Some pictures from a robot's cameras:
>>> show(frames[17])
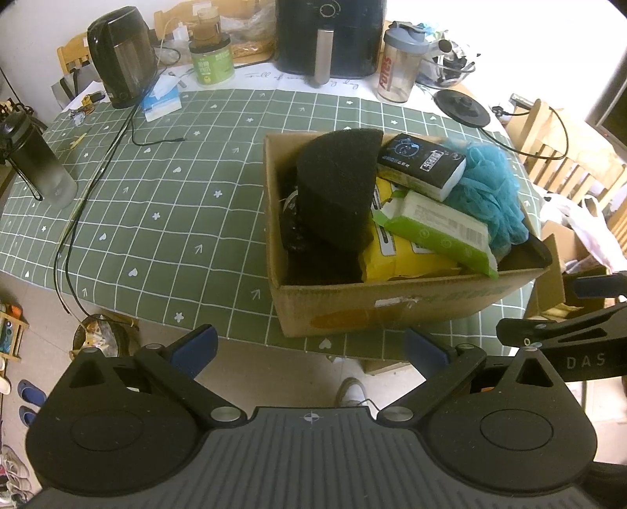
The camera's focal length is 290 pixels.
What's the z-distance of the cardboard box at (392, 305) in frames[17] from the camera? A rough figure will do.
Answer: 10 inches
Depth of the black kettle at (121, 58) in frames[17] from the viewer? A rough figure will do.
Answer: 17 inches
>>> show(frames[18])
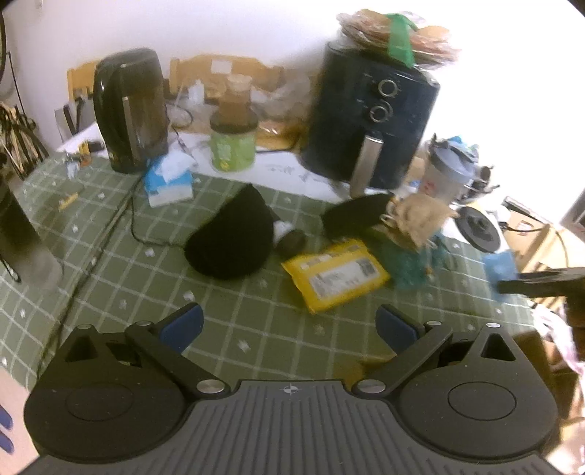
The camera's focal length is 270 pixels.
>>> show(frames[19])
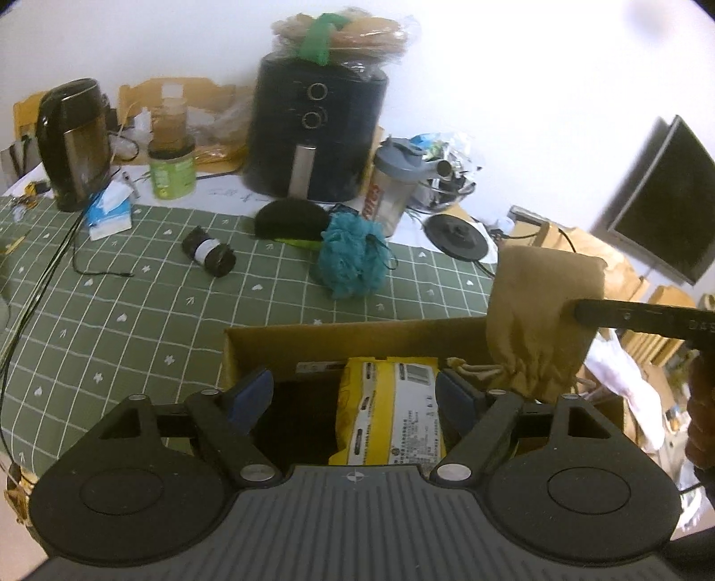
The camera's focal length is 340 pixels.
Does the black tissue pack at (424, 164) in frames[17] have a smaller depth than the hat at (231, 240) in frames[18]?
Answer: Yes
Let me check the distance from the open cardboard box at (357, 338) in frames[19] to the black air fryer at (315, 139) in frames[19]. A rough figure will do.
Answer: 16 inches
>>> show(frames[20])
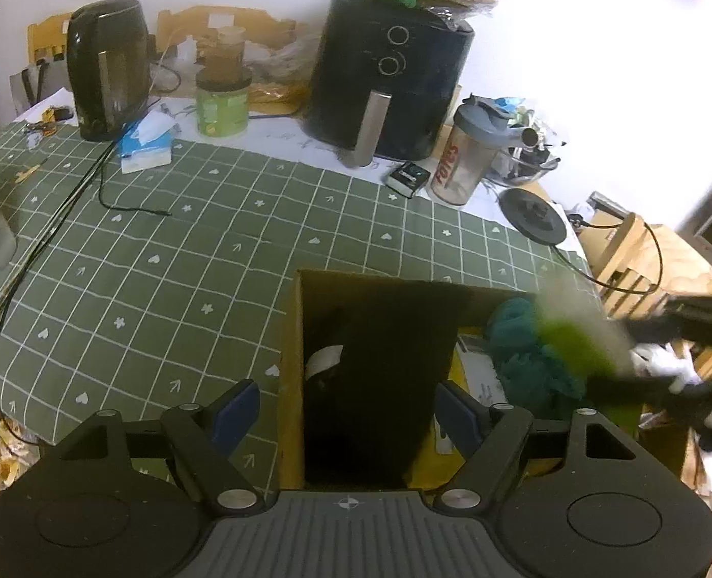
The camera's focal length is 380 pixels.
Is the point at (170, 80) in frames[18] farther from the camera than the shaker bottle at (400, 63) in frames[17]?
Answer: Yes
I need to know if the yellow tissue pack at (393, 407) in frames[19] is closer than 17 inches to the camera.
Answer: Yes
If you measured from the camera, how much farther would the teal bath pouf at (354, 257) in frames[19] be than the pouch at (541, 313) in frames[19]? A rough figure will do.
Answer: 10 inches
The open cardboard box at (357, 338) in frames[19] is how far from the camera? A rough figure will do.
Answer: 11 inches
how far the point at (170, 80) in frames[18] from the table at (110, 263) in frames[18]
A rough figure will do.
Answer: 27 inches
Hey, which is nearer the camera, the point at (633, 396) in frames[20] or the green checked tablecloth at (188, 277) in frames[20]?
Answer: The point at (633, 396) in frames[20]
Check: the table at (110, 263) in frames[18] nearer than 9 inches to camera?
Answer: No
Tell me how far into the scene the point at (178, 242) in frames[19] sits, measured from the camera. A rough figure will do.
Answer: 19 inches
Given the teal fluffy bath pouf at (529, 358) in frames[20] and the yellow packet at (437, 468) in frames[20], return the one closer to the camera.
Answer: The yellow packet
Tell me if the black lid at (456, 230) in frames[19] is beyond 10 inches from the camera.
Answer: Yes
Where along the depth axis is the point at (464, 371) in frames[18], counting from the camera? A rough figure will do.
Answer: 2 inches
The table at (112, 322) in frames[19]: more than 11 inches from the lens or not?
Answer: Yes
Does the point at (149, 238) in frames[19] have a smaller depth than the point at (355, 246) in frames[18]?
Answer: No
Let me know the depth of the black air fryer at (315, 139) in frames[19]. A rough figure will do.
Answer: 21 inches
